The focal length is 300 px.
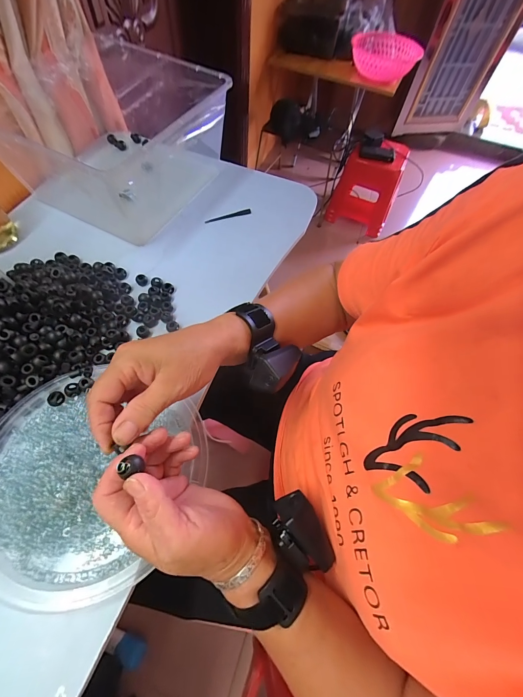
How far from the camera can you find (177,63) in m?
0.508

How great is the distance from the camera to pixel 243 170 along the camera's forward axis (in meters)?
0.611

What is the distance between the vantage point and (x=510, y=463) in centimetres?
16.9

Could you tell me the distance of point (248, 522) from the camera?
0.256 m

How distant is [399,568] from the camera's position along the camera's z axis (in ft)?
0.621

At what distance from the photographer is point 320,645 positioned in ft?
0.751

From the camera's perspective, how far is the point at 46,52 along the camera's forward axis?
508 millimetres

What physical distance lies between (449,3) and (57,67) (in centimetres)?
177.2

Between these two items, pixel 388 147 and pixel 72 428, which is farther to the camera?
pixel 388 147

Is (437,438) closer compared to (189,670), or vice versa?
(437,438)

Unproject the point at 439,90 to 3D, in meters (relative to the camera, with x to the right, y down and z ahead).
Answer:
(0.917, -1.334, 1.558)

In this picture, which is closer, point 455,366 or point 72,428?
point 455,366

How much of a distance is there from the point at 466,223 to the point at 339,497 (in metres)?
0.224

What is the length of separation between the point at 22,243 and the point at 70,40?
37.5 cm

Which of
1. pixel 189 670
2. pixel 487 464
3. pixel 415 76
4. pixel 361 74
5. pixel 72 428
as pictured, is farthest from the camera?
pixel 415 76

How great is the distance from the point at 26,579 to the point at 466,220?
47.2 cm

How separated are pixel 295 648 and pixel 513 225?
13.17 inches

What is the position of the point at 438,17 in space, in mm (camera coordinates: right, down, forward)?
(777, -1452, 1325)

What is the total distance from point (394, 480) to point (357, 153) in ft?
4.827

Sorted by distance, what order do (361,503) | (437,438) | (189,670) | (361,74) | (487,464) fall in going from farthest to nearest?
1. (361,74)
2. (189,670)
3. (361,503)
4. (437,438)
5. (487,464)

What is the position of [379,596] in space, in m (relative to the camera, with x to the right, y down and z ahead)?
(0.076, 0.159, 0.193)

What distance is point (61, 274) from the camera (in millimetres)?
435

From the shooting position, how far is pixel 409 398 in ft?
0.719
